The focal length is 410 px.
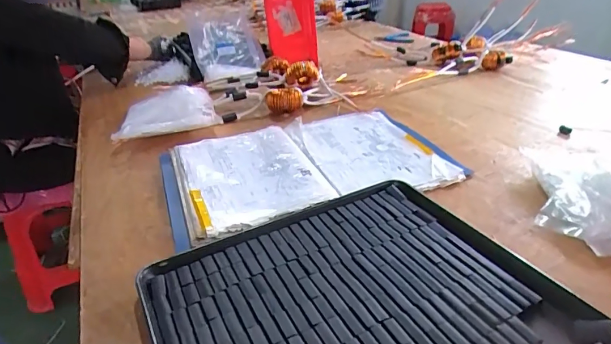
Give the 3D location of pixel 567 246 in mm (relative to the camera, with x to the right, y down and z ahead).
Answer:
(330, 94, 515)

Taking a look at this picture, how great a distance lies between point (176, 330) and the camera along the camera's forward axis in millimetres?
415

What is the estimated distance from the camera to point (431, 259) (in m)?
0.490

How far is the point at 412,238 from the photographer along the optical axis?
1.715 ft

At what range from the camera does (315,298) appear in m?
0.442

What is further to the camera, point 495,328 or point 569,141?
point 569,141

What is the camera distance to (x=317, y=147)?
77.6 cm

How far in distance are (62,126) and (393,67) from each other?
3.252ft

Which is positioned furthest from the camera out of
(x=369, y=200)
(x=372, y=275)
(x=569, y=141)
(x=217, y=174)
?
(x=569, y=141)

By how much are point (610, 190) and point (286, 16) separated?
2.954ft

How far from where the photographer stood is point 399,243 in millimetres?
512

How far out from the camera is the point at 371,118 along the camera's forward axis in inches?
34.54

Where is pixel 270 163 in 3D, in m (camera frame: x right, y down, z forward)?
(-0.061, -0.014, 0.706)

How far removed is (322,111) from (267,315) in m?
0.610

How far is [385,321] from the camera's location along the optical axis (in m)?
0.410

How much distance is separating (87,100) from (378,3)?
1.772 m

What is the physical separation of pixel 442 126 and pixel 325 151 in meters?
0.261

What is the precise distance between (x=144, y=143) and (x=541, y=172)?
0.734 m

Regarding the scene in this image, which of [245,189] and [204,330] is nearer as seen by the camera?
[204,330]

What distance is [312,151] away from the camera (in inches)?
30.20

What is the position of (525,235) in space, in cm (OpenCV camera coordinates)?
(29.3, 8.4, 54.2)

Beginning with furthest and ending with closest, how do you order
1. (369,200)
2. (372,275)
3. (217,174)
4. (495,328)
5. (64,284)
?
(64,284) → (217,174) → (369,200) → (372,275) → (495,328)

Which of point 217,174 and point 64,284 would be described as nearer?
point 217,174
